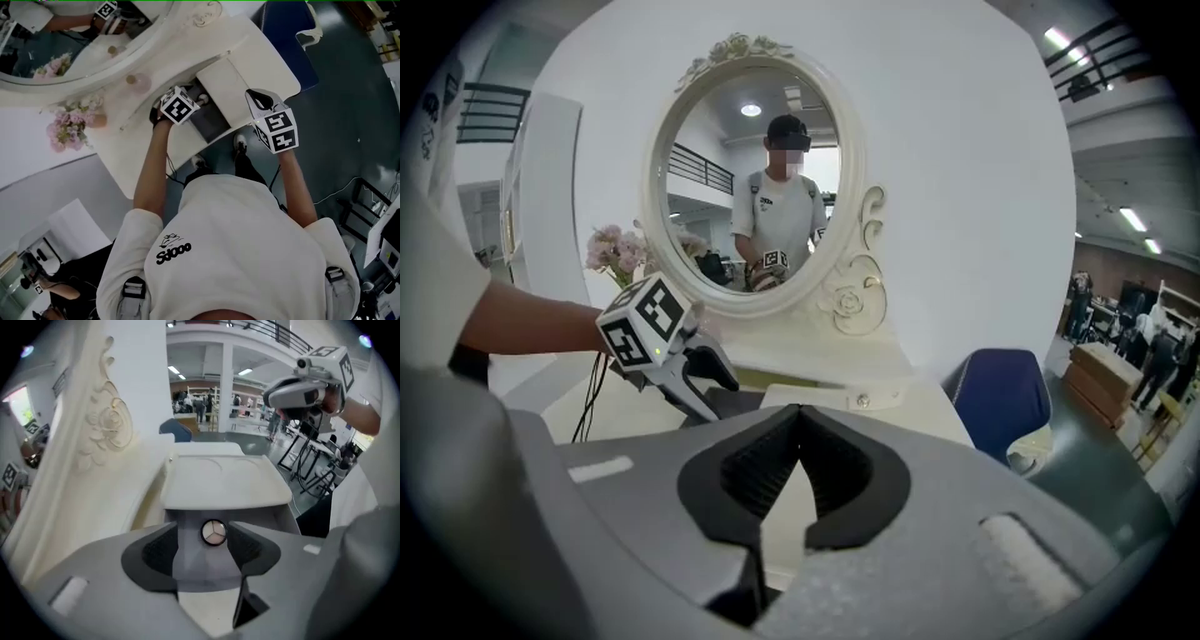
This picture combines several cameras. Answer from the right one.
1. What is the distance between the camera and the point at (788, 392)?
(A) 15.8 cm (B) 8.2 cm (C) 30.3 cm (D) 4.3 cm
C
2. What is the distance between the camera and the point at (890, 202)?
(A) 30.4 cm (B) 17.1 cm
A
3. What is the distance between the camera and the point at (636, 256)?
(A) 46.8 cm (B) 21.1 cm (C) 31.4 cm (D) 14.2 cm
C
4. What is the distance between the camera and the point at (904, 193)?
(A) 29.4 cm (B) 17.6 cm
A
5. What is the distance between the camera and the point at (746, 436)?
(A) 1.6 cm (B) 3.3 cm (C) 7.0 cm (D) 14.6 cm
C
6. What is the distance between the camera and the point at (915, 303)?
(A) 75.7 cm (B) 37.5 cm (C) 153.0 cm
B
